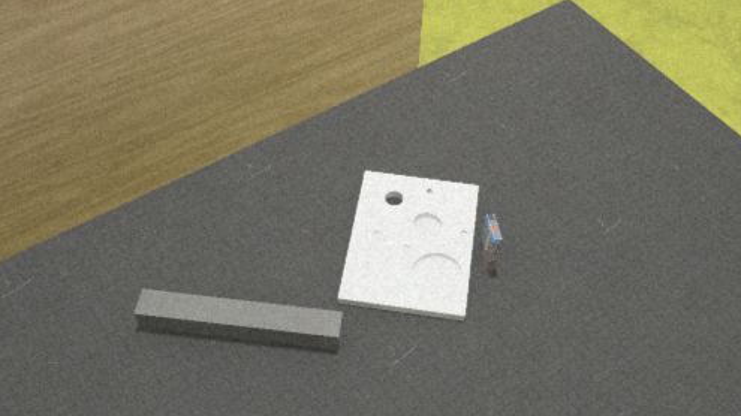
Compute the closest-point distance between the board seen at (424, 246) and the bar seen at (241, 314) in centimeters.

2.2

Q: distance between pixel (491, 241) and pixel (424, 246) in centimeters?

7.1

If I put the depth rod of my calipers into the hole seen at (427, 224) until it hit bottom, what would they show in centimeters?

0.7

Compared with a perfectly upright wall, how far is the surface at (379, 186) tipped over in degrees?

89

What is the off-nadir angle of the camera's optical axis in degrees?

38

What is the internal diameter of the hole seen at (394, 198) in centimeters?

2.0

